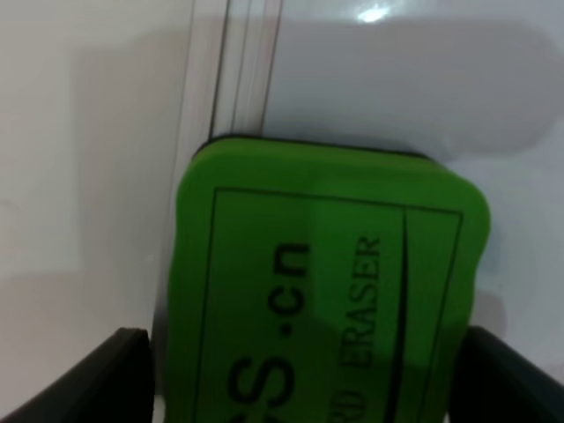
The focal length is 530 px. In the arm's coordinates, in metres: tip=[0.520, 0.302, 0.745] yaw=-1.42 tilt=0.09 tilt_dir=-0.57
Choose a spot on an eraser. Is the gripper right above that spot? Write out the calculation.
Eraser: pixel (326, 282)
Spot straight below the gripper: (301, 344)
Gap right in the picture ≈ 0.004 m
Gap up in the picture ≈ 0.024 m
Picture right, in the arm's axes = (cos(yaw), sin(yaw)) = (cos(-1.42), sin(-1.42)) = (0.150, -0.989)
Picture up, in the arm's axes = (-sin(yaw), cos(yaw)) = (0.989, 0.150)
Move = gap right · picture right + gap up · picture up = 0.004 · (0.150, -0.989) + 0.024 · (0.989, 0.150) = (0.024, 0.000) m
New position = tip + move = (0.520, 0.302) + (0.024, 0.000) = (0.544, 0.302) m
Length of the move = √(0.024² + 0.000²) = 0.024 m
Lined up (within 0.02 m)? 0.024 ≥ 0.02, so no
